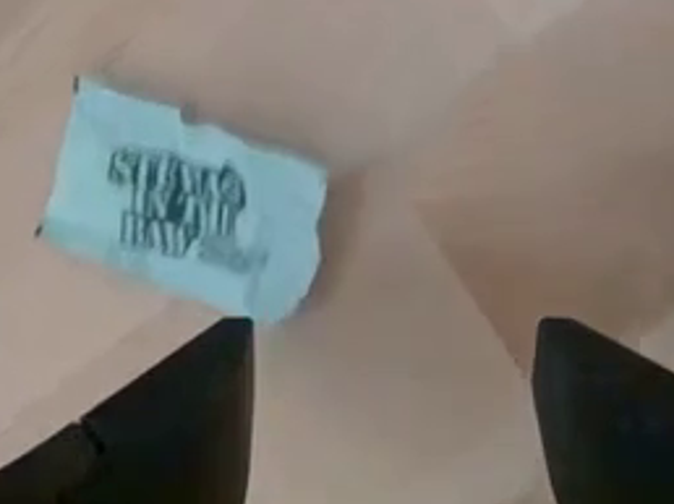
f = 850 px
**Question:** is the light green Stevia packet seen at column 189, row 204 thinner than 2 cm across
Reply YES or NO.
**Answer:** NO.

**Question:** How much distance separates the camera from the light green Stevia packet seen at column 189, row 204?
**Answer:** 15.3 cm.

